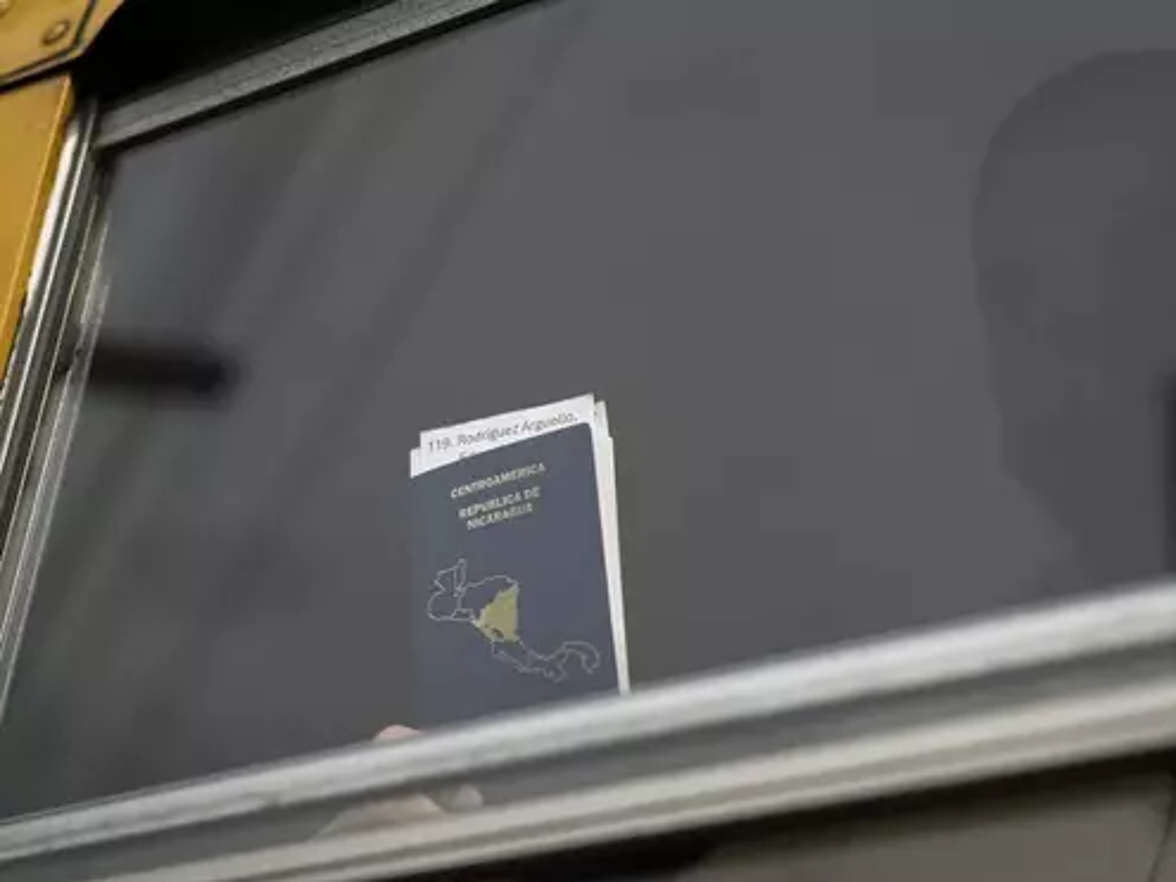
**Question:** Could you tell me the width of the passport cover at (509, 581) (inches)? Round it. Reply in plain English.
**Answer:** In reality, the passport cover at (509, 581) is 3 in wide.

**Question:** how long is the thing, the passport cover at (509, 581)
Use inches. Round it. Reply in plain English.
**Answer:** Lengthwise, the passport cover at (509, 581) comes in at around 5 in.

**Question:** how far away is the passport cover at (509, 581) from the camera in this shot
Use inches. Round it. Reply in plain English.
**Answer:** The passport cover at (509, 581) is at a depth of 42 in.

